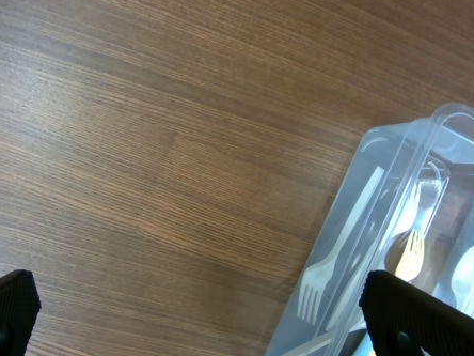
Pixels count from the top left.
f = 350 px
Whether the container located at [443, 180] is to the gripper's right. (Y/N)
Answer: Y
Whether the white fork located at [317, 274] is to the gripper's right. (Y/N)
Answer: Y
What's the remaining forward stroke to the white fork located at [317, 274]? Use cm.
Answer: Around 19.3 cm forward.
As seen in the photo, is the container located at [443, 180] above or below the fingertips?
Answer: The container located at [443, 180] appears above the fingertips in the photo.
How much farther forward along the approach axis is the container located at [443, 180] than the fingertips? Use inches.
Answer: About 9.7 in along the axis.
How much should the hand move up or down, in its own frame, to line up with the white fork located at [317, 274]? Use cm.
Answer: You'd move 17.9 cm down.
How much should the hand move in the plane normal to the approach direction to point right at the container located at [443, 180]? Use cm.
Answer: Shift 25.1 cm right and 10.0 cm down.
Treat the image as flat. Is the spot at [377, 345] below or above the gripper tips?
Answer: In the image, the spot at [377, 345] is below the gripper tips.
